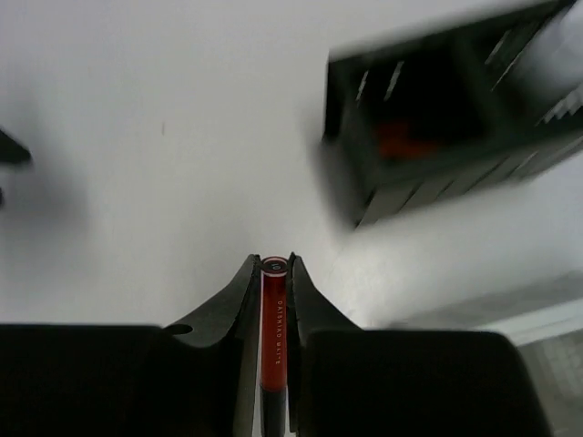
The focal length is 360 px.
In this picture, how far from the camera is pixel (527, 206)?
Depth: 0.347 m.
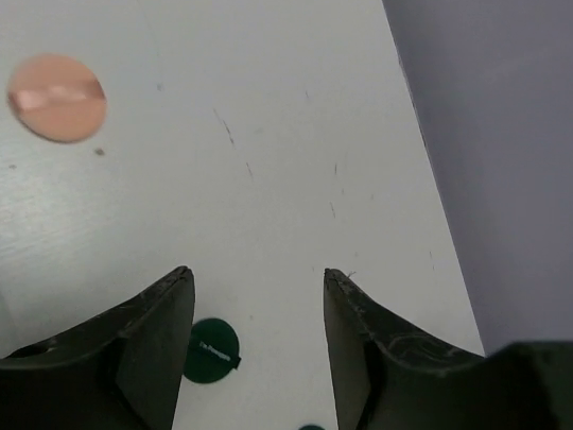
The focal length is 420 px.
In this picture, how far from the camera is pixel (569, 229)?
Depth: 0.506 m.
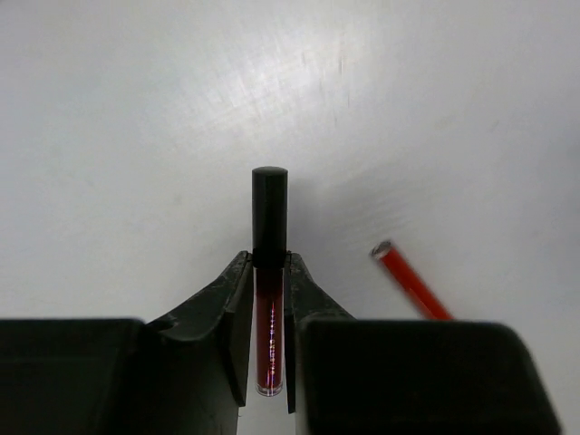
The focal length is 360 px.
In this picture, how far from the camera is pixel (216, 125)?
Depth: 0.187 m.
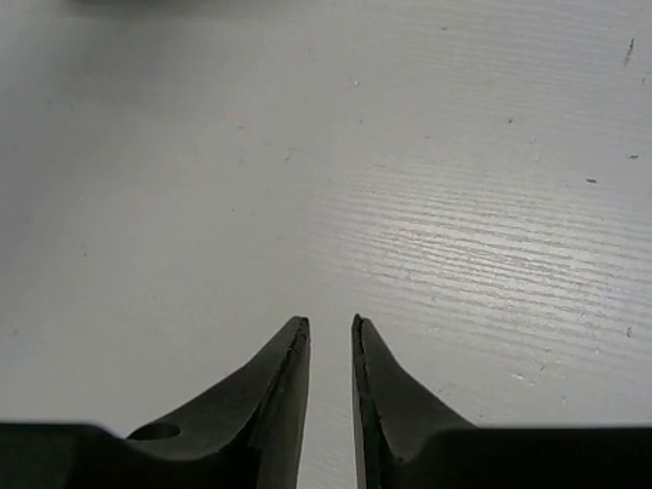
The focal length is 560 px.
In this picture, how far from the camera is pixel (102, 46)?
Depth: 0.413 m.
